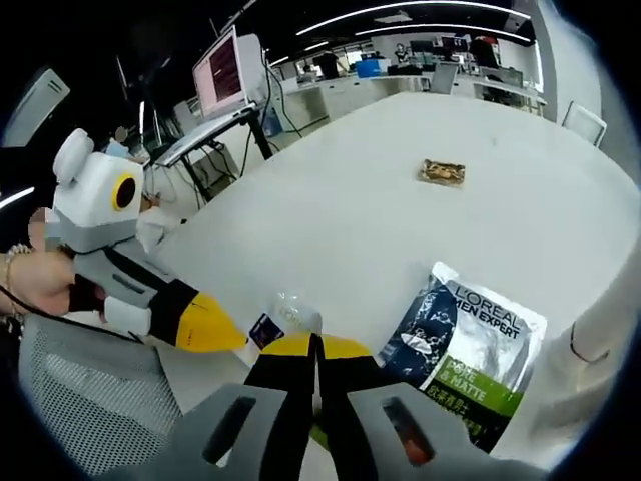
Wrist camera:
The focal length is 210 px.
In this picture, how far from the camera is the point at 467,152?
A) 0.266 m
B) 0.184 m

A) 0.266 m

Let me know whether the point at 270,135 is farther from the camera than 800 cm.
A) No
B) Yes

A) No

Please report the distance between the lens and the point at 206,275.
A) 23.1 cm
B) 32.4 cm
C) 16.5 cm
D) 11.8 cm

A) 23.1 cm

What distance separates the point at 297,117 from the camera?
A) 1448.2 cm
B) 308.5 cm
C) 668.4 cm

B) 308.5 cm

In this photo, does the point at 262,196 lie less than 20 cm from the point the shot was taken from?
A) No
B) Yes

A) No

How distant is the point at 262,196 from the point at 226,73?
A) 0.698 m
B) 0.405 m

B) 0.405 m

